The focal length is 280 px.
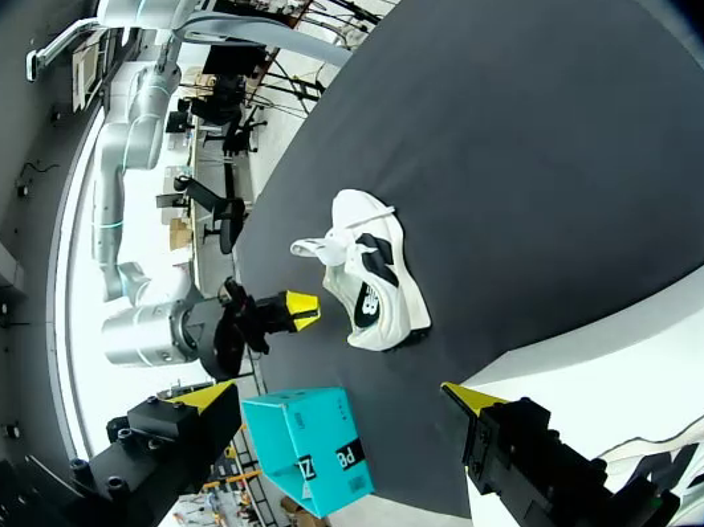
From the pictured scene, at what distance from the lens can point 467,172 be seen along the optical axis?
353 millimetres

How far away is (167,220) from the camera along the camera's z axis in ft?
10.157

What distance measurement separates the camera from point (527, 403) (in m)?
0.060

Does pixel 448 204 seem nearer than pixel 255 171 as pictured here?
Yes

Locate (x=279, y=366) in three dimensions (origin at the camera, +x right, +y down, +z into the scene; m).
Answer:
(-0.246, 0.347, 0.882)

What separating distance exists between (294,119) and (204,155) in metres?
2.305

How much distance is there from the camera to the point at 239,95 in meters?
3.187

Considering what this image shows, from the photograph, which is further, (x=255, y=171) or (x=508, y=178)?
(x=255, y=171)

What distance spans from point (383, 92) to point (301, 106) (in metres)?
2.143

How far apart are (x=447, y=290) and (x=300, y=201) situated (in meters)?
0.477

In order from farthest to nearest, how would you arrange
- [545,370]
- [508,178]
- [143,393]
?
[143,393] > [508,178] > [545,370]

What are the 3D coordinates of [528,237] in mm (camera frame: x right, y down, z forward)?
(214, -35, 291)

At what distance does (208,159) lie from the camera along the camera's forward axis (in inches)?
149.66

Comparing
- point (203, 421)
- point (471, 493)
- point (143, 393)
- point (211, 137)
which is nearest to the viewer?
point (203, 421)

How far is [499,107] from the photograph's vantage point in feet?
0.985

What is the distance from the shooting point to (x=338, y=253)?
16.98 inches

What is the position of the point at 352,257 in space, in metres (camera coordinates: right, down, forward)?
(0.000, -0.009, 0.422)

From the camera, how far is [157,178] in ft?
10.715

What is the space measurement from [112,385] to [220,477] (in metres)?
1.580

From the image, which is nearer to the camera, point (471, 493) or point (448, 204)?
point (471, 493)

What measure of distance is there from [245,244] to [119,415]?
2.835 m

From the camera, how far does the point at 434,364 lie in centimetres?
40.2

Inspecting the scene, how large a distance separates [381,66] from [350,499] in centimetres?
93.1
